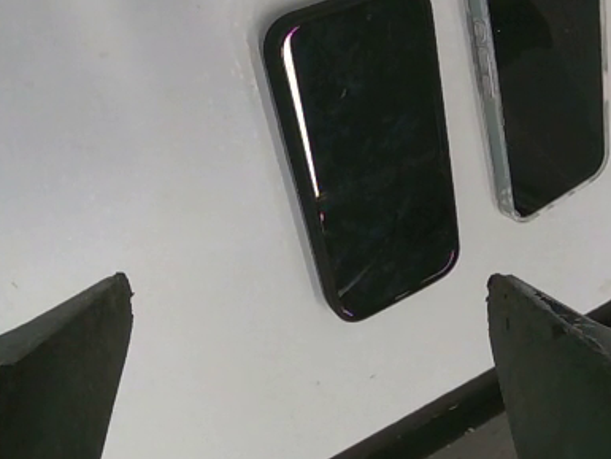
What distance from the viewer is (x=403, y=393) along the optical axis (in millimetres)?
366

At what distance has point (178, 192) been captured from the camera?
25.2 cm

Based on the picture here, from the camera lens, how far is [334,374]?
1.092 feet

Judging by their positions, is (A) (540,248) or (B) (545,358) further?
(A) (540,248)

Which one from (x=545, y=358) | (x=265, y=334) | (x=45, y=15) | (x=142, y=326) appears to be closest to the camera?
(x=545, y=358)

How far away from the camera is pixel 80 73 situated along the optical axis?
21.8cm

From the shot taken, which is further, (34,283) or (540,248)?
(540,248)

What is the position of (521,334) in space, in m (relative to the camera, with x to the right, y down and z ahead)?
(0.044, 0.021, 0.125)

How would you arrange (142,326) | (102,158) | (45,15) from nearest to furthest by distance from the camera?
(45,15) → (102,158) → (142,326)

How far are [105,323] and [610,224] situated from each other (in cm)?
35.6

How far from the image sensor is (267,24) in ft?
0.79

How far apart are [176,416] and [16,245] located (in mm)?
115

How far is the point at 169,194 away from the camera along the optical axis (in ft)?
0.82

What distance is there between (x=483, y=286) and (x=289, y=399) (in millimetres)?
130

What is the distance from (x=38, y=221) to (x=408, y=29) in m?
0.17

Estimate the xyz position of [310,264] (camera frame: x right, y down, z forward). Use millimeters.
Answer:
(2, 17, 297)

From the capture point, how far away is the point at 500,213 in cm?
34.3

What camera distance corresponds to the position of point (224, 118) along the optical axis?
24.8 cm

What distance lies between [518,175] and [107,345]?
0.25 metres

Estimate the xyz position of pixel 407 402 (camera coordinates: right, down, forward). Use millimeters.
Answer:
(61, 103, 370)

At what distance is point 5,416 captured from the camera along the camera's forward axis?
0.09m

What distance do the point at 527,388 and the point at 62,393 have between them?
0.09 meters

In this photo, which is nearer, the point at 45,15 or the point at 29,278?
the point at 45,15
